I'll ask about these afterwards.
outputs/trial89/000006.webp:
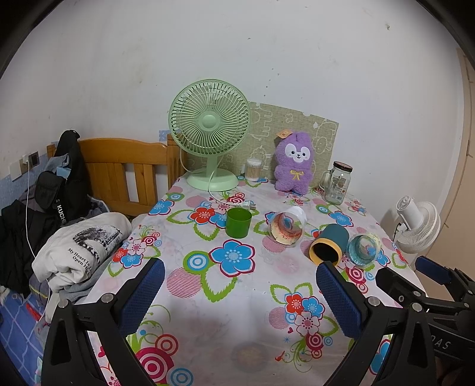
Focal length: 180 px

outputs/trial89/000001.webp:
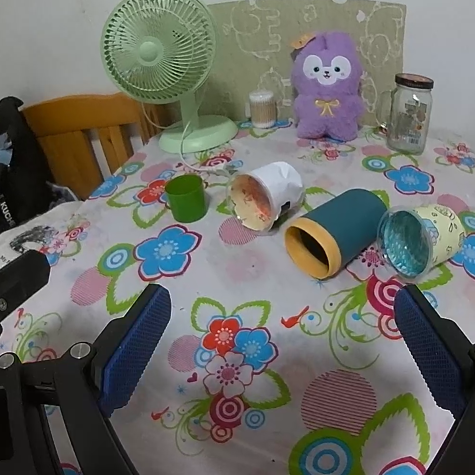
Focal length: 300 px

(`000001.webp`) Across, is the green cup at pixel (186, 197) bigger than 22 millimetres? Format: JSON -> {"estimate": true}
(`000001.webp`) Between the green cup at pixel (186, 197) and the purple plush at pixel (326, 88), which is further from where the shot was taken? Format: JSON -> {"estimate": "purple plush"}
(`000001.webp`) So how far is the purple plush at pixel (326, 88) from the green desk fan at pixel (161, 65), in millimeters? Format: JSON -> {"estimate_mm": 300}
